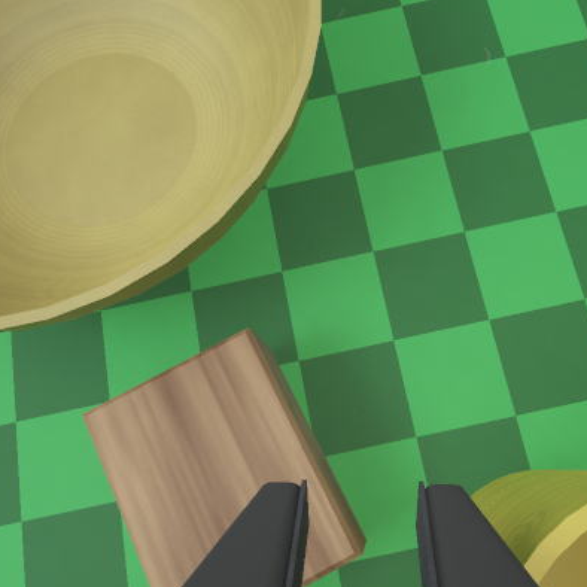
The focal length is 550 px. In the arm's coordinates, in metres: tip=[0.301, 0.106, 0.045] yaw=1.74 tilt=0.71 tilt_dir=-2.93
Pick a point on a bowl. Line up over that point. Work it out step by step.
Bowl: at (108, 102)
Where the gripper would land if lowered vertically: (373, 485)
Offset right in the picture ≈ -0.097 m
Offset up in the picture ≈ 0.133 m
Picture right, in the arm's axes = (cos(yaw), sin(yaw)) = (cos(1.74), sin(1.74)) = (-0.168, 0.986)
Picture up, in the arm's axes = (-sin(yaw), cos(yaw)) = (-0.986, -0.168)
Move = offset right × picture right + offset up × picture up = -0.097 × (-0.168, 0.986) + 0.133 × (-0.986, -0.168) = (-0.115, -0.118) m
New position = tip + move = (0.301, 0.106) + (-0.115, -0.118) = (0.186, -0.012) m
Length of the move = √((-0.115)² + (-0.118)²) = 0.165 m
Already lined up (within 0.02 m)? 0.165 ≥ 0.02, so no
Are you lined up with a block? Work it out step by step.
Block: at (215, 461)
Where the gripper would land if lowered vertically: (373, 485)
Offset right in the picture ≈ -0.040 m
Offset up in the picture ≈ 0.007 m
Picture right, in the arm's axes = (cos(yaw), sin(yaw)) = (cos(1.74), sin(1.74)) = (-0.168, 0.986)
Picture up, in the arm's axes = (-sin(yaw), cos(yaw)) = (-0.986, -0.168)
Move = offset right × picture right + offset up × picture up = -0.040 × (-0.168, 0.986) + 0.007 × (-0.986, -0.168) = (0.000, -0.041) m
New position = tip + move = (0.301, 0.106) + (0.000, -0.041) = (0.301, 0.065) m
Length of the move = √(0.000² + (-0.041)²) = 0.041 m
Lined up (within 0.02 m)? 0.041 ≥ 0.02, so no
